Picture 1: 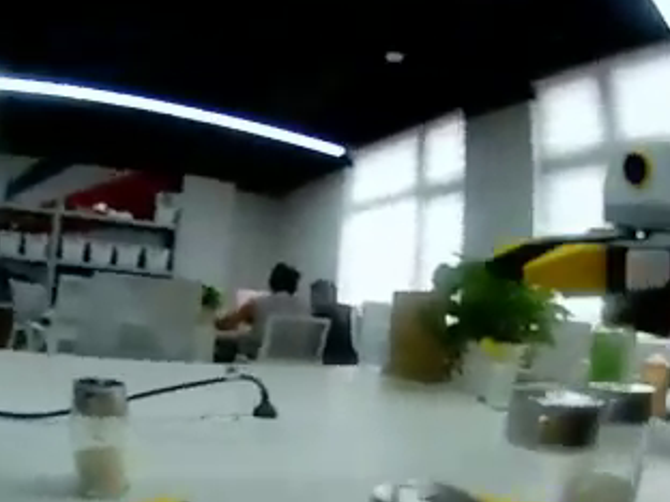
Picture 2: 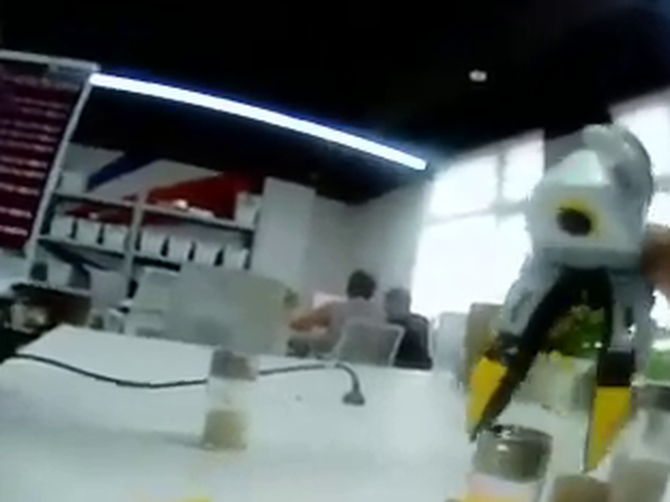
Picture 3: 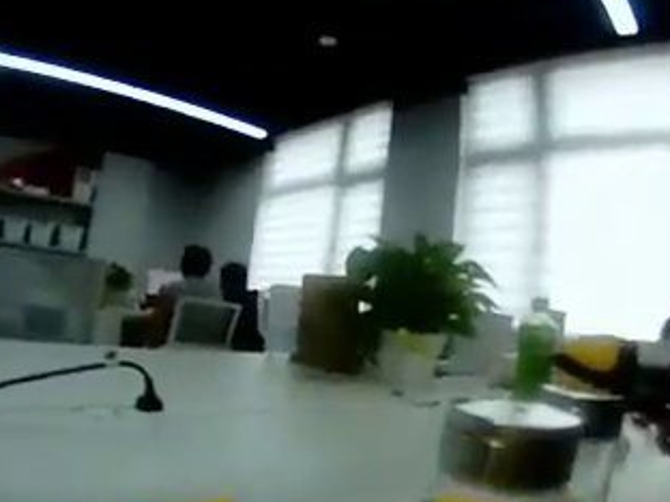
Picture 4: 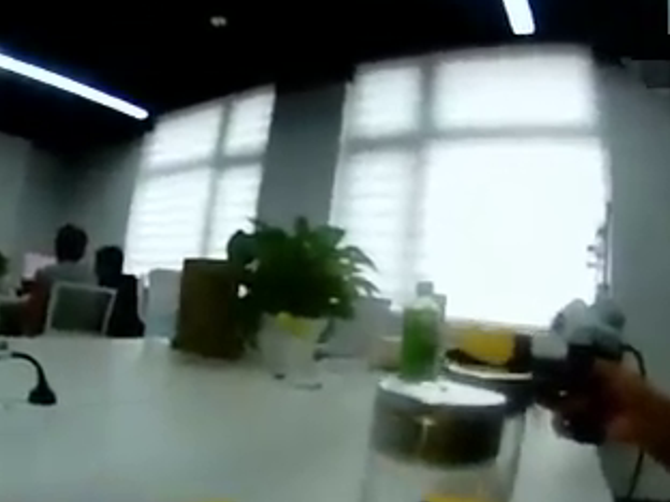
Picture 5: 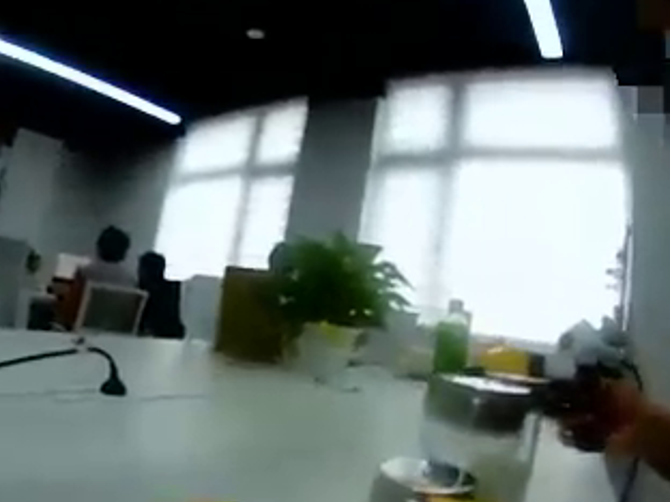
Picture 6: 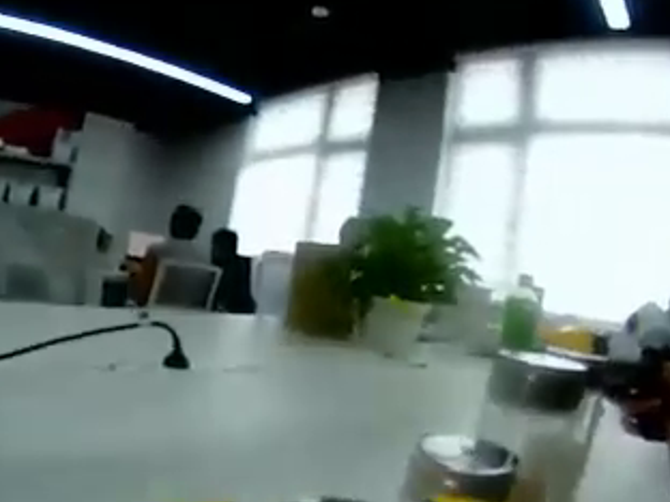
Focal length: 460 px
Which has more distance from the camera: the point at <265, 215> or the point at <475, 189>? The point at <265, 215>
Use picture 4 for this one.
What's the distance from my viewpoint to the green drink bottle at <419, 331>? 0.72 m
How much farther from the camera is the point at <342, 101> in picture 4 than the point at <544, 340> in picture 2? 2.84 m
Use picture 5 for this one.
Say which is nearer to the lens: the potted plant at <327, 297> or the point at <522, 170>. The potted plant at <327, 297>
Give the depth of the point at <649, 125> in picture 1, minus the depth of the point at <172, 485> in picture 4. 1.90 m
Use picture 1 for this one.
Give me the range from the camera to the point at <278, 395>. 0.83 m
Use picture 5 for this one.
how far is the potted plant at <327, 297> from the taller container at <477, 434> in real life 0.91 m
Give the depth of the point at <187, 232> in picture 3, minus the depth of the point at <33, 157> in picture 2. 5.11 m
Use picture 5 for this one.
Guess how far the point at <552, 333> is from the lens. 2.30 m
